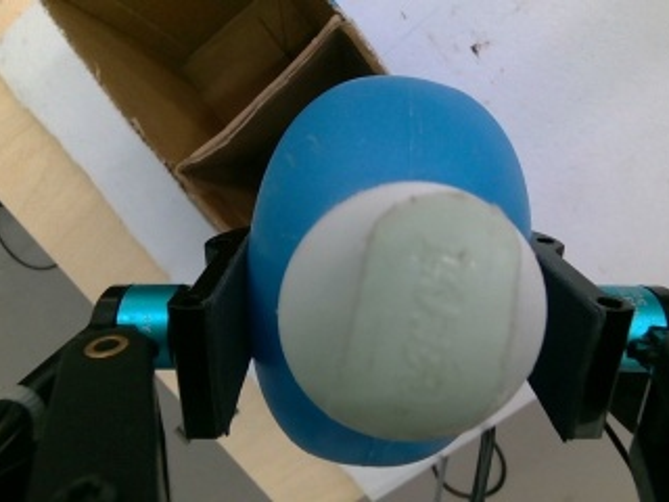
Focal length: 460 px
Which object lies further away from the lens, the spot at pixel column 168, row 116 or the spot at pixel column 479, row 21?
spot at pixel column 479, row 21
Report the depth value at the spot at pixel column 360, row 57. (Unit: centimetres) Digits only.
20.3
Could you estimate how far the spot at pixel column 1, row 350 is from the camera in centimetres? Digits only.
120.2
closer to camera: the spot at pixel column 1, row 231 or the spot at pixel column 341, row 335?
spot at pixel column 341, row 335
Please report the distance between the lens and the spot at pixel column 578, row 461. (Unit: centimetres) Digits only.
112.9
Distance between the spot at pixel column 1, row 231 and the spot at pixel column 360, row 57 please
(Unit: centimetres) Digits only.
125.2
